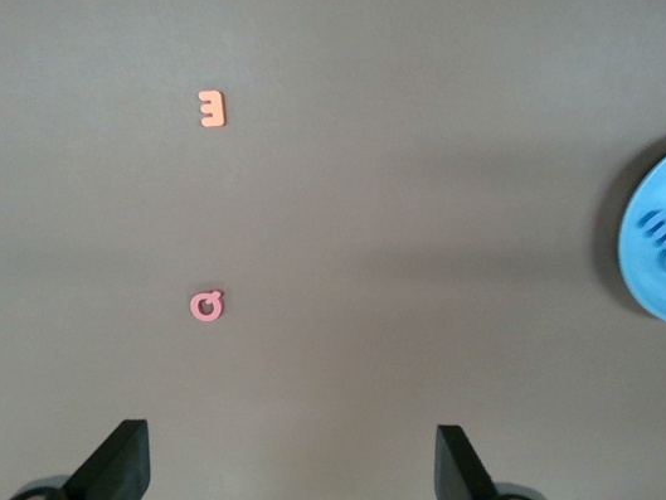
the orange letter near <213, 110> camera depth: 45.8 centimetres
range delta the spot at <161, 300> minus the spot at <535, 6>: 8.3 centimetres
sensor-to-pink letter near <208, 305> distance: 51.6 centimetres
more distant of the spot at <239, 37> / the spot at <379, 461>: The spot at <379, 461>
measured depth of the spot at <273, 325>: 52.3 centimetres
viewer distance to the spot at <599, 139>: 46.4 centimetres
distance camera to the spot at <584, 4>: 43.3 centimetres
Euclidean the orange letter near <213, 110>–the pink letter near <208, 305>: 20.0 centimetres
